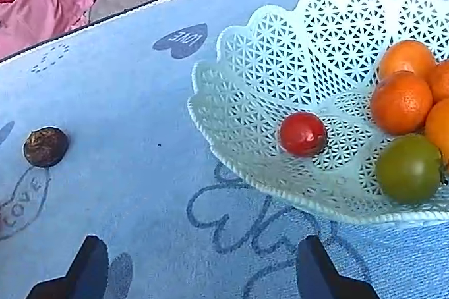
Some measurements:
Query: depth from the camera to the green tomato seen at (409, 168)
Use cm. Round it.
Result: Its depth is about 17 centimeters.
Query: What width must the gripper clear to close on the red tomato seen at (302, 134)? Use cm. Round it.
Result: I'd put it at 3 centimeters.
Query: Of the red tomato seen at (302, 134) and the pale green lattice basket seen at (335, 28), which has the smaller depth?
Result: I'd say the red tomato.
